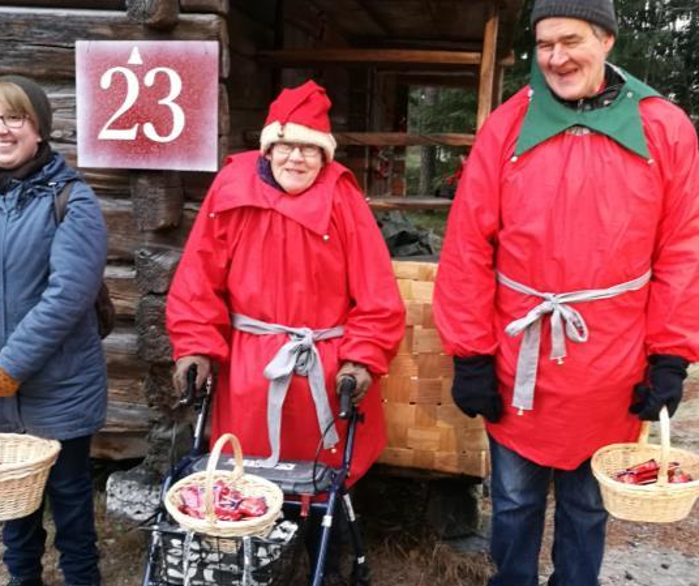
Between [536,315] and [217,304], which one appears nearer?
[536,315]

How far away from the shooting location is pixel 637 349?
8.73ft

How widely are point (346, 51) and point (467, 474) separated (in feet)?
9.22

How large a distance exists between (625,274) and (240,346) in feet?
4.68

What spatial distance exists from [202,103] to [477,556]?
96.9 inches

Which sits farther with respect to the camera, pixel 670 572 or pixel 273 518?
pixel 670 572

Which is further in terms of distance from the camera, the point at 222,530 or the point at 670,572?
the point at 670,572

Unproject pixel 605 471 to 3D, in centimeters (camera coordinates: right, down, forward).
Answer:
(86, 60, 268)

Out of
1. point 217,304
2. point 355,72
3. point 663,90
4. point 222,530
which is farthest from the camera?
point 663,90

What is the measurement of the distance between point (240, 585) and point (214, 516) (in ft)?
1.52

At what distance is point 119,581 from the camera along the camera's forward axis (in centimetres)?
374

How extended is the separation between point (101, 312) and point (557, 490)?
1.96m

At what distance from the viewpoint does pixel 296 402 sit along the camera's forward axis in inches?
120

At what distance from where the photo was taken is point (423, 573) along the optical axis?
374 cm

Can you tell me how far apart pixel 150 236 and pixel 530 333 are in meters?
2.06

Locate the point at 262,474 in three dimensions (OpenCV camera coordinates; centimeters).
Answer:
(-30, 63, 283)

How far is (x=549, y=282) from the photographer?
8.65 ft

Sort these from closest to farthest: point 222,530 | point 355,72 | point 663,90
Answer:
point 222,530 → point 355,72 → point 663,90

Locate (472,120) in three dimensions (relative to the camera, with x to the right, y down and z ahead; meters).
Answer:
(2.19, -3.05, 14.56)

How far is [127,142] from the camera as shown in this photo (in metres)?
3.83

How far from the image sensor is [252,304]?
10.1 feet

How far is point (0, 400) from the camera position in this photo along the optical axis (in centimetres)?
319

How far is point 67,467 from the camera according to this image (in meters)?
3.30
